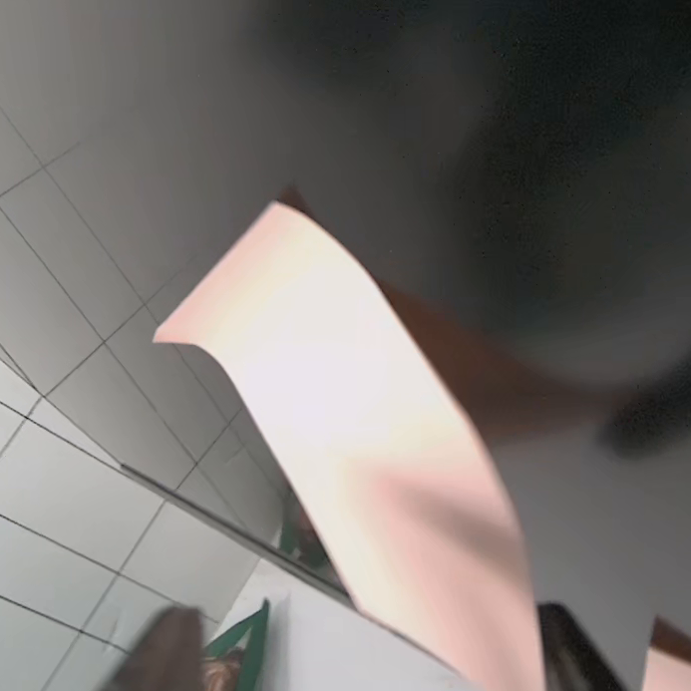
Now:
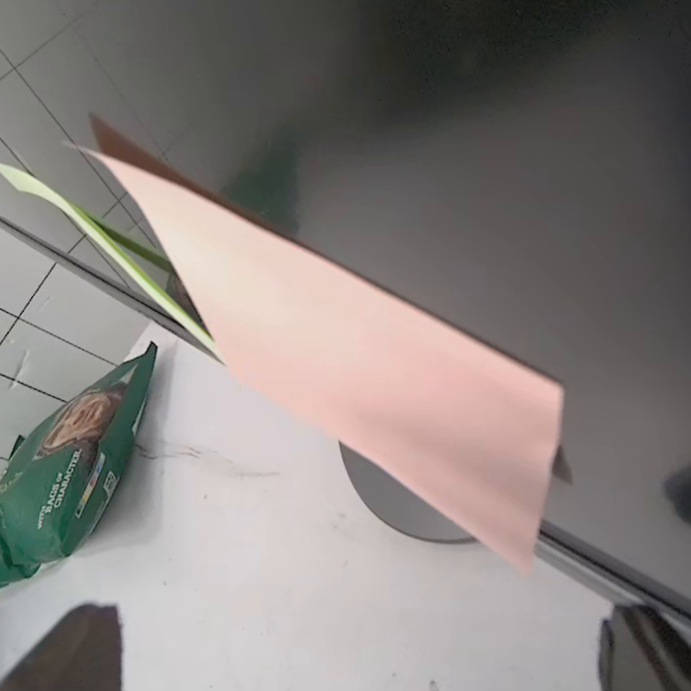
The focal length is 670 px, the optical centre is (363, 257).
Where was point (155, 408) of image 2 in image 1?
[273, 676]
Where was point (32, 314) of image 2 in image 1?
[132, 567]
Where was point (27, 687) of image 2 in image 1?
on the gripper
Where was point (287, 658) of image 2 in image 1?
out of view
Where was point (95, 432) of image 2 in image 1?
out of view
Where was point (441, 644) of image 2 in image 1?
out of view
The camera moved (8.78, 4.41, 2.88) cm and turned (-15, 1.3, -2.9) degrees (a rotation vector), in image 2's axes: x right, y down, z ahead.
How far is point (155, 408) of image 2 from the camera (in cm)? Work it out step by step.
Same point in image 1: (273, 676)
Lens distortion: small, but non-square pixels can throw off triangulation
Depth by eye ≈ 63.5 cm
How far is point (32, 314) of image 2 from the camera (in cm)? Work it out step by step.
Same point in image 1: (132, 567)
Lens distortion: small, but non-square pixels can throw off triangulation
Depth by eye ≈ 73.3 cm
